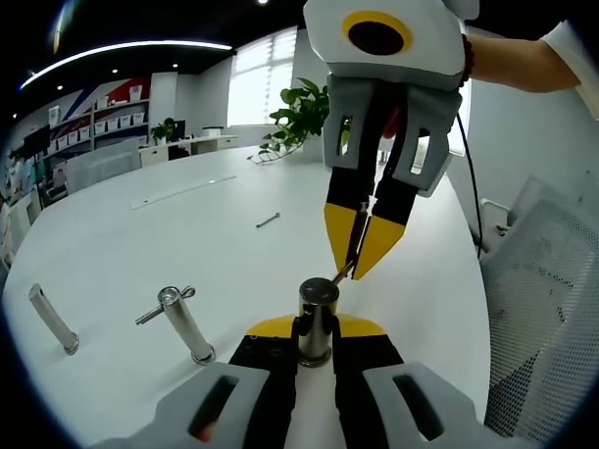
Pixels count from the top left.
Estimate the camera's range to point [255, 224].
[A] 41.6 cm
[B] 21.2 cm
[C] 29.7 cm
C

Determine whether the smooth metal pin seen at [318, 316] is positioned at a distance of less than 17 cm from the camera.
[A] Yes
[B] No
A

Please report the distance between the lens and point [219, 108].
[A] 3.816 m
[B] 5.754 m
A

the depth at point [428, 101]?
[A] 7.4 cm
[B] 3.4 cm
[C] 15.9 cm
A

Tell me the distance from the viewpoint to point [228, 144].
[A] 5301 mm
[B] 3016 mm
B

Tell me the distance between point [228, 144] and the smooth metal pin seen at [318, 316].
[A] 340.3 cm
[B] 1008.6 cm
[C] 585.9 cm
A

